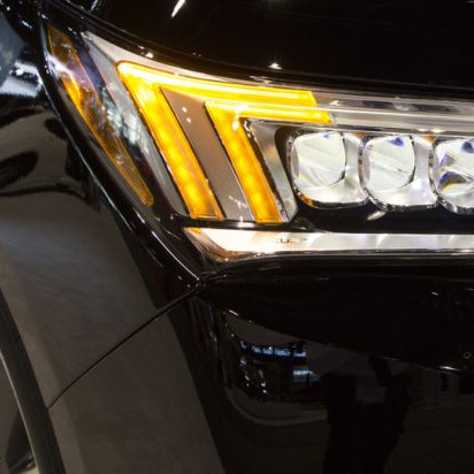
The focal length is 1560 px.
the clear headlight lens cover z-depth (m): 1.5
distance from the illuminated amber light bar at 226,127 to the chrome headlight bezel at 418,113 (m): 0.2
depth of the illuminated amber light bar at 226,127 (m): 1.4
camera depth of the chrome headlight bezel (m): 1.4
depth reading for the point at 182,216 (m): 1.4
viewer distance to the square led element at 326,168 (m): 1.5
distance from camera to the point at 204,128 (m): 1.4
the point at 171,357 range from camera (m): 1.4
